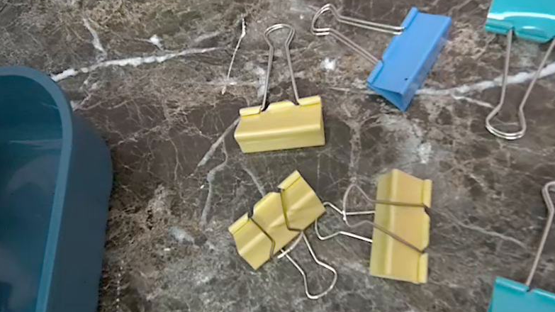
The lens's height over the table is 0.267 metres.
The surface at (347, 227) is 0.000 metres above the table.
